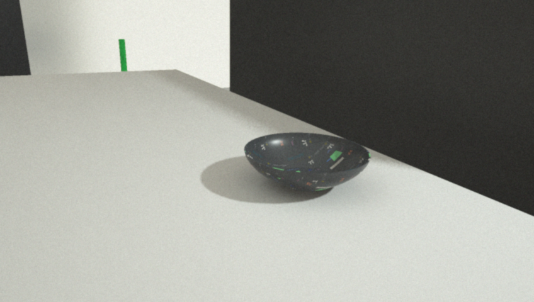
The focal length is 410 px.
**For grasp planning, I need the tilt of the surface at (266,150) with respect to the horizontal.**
46°.

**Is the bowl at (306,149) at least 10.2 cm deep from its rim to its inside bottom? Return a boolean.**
False

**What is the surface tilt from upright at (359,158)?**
38°.

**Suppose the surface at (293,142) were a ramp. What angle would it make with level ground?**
53°.

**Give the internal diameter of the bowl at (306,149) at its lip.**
20.0 cm.

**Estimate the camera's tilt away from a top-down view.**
71°.

